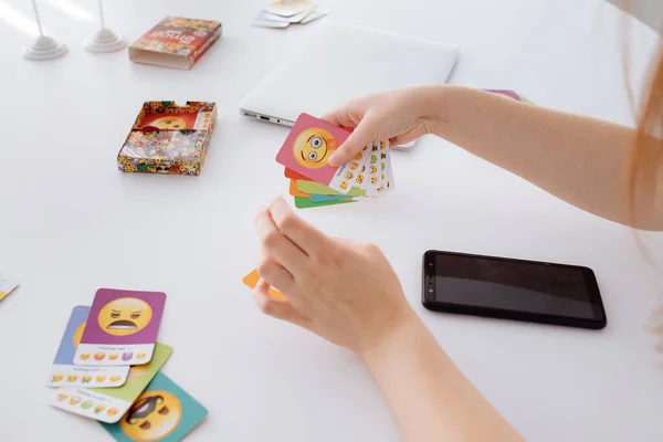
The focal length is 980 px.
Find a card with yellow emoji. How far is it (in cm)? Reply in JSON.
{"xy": [111, 396], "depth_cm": 77.1}
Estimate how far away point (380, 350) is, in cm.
79.6
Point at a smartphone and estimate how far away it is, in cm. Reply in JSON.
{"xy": [512, 290], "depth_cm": 86.5}
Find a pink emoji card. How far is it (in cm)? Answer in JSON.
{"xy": [318, 153], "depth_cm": 94.3}
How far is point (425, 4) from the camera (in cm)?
138.8
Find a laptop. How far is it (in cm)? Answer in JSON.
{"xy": [344, 71], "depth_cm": 113.3}
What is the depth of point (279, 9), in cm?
134.0
